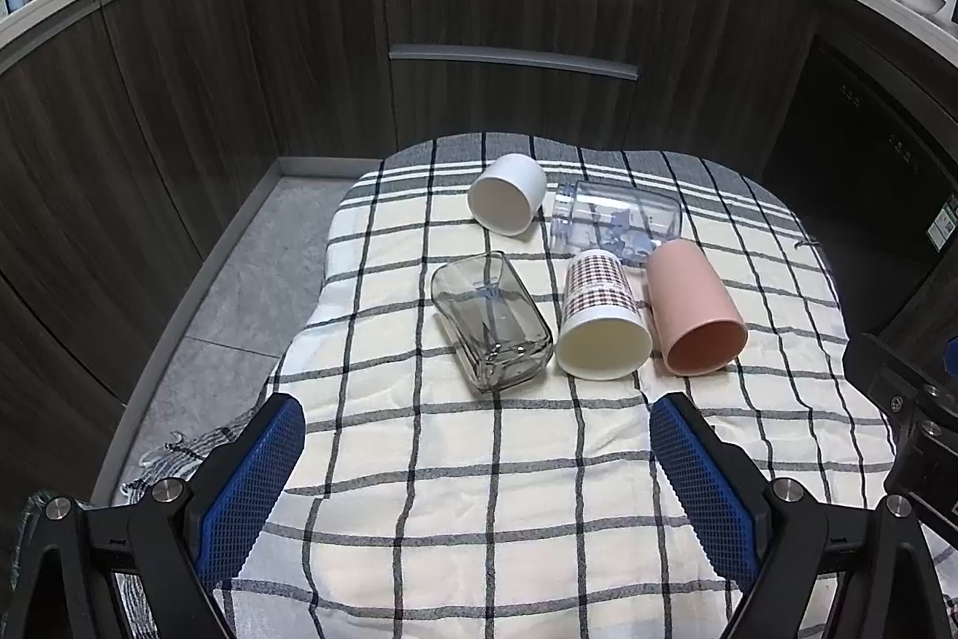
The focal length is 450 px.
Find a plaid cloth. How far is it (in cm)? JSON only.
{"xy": [452, 543], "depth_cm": 25.7}
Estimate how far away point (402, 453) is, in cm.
30.0
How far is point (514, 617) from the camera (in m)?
0.22
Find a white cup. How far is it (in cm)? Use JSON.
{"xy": [504, 197], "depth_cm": 42.3}
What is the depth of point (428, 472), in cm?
29.1
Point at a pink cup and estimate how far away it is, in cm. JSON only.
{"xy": [678, 269], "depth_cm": 35.5}
